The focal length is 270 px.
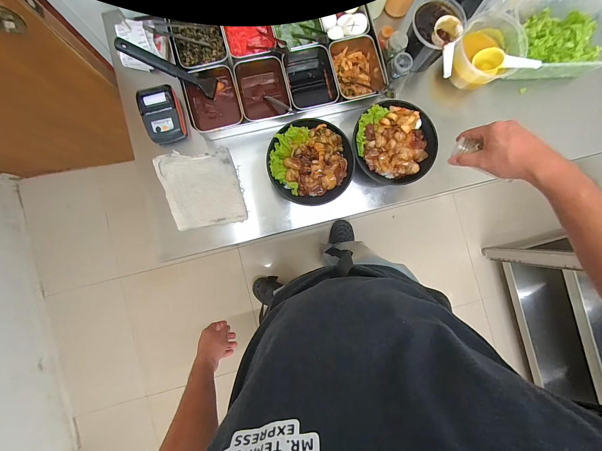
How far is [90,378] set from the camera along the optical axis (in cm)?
127.8

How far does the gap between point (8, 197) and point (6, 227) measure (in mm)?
128

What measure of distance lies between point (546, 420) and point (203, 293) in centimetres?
152.9

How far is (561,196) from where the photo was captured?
34.1cm

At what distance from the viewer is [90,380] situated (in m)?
1.282

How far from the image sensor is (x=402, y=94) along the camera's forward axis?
2.413ft

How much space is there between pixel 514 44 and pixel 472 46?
0.081 m

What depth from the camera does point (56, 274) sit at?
4.088 ft

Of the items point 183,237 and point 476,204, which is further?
point 183,237

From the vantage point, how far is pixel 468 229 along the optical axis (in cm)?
142.7

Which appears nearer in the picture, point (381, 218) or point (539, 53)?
point (539, 53)

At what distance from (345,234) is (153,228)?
3.696 ft

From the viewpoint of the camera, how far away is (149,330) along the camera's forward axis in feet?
4.510

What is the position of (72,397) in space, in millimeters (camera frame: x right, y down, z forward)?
(-1083, 818, 1275)

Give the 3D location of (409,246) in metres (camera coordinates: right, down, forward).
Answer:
(0.603, 0.119, 1.503)

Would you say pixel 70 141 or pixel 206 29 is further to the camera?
pixel 70 141

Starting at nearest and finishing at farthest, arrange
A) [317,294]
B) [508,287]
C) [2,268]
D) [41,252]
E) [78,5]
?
[317,294], [78,5], [2,268], [41,252], [508,287]

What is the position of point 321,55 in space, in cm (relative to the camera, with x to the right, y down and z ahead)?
(4.4, -37.4, 59.5)

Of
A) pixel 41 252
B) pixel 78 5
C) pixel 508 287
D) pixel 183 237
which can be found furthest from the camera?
pixel 183 237

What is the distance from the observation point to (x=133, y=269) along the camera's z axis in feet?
5.062

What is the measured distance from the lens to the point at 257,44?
0.594m

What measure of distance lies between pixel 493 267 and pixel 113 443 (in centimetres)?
212.7

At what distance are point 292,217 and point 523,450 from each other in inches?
44.82
